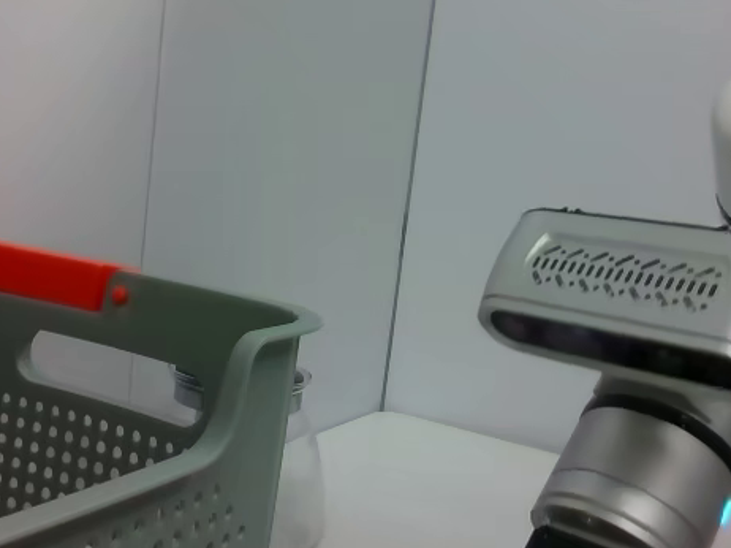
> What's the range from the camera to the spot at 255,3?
69.3 centimetres
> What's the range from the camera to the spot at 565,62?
89.3 centimetres
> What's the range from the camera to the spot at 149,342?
43.2 centimetres
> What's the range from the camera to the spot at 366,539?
65.3 centimetres
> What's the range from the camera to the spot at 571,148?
89.7 centimetres
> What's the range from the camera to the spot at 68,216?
57.0 centimetres
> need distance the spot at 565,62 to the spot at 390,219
21.5 centimetres
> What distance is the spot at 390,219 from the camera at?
93.7 centimetres
